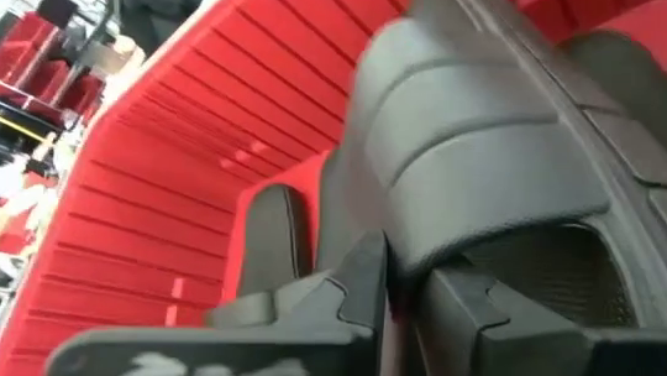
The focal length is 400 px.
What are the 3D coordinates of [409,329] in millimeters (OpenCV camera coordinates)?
(18, 33, 94)

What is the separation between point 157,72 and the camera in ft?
1.225

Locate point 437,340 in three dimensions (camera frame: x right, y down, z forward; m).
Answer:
(0.020, 0.029, 0.076)

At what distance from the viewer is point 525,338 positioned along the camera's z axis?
4.5cm

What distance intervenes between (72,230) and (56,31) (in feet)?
9.490

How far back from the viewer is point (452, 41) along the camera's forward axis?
0.412 feet

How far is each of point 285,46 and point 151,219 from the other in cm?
26.6

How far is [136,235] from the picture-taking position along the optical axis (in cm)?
45.0

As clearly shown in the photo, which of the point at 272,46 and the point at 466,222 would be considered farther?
the point at 272,46

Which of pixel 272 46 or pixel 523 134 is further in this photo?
pixel 272 46

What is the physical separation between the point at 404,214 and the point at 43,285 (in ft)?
1.349

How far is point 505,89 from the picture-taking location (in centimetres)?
10.5

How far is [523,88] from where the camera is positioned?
105mm

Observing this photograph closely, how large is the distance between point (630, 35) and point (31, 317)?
54.0 centimetres

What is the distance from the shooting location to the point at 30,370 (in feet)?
1.164

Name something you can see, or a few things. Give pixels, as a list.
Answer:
- ribbed band strap (490, 162)

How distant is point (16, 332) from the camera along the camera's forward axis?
36.0 centimetres

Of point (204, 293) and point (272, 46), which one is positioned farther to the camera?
point (204, 293)
